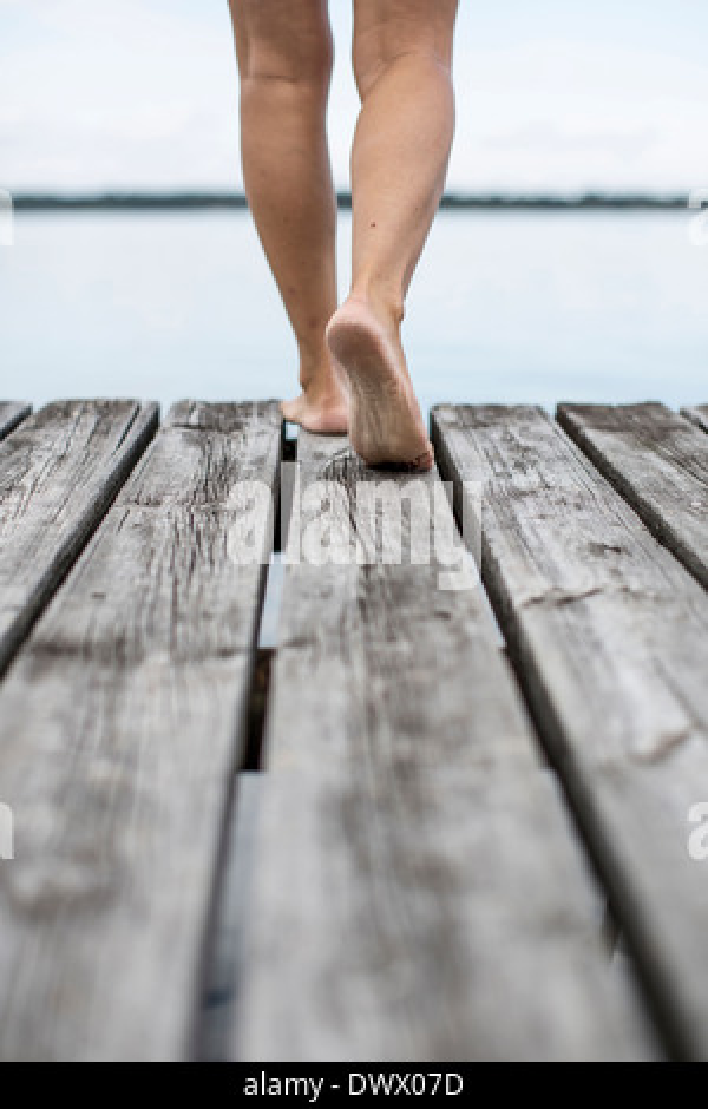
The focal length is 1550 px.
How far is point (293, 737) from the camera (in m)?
0.89
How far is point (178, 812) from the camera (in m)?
0.83
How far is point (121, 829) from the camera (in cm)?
82.1
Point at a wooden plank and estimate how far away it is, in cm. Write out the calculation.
Location: (409, 831)
Endpoints: (319, 440), (461, 1058)
Span in pixels = √((461 - 319)² + (1058 - 440)²) = 634 px
Actual span ≈ 33.0 cm
Distance = focal length · actual span / span in pixels = 1550 · 33.0 / 634 = 80.7 cm
